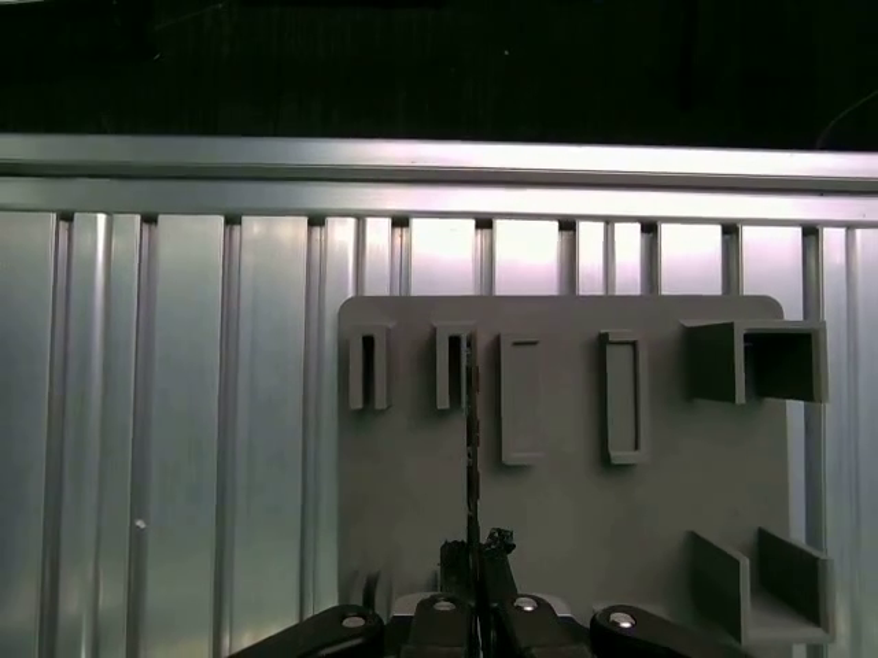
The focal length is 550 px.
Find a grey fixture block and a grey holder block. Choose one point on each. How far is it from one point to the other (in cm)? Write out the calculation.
Grey fixture block: pixel (623, 350), depth: about 24.0 cm
Grey holder block: pixel (738, 362), depth: about 21.2 cm
Gap in the image plane: about 3.6 cm
Depth gap = 24.0 - 21.2 = 2.8 cm
Straight-line distance = sqrt(gap in the image plane^2 + depth gap^2) = sqrt(3.6^2 + 2.8^2) = 4.6 cm
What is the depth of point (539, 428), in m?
0.246
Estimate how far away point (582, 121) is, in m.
1.074
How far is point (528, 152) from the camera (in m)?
0.256
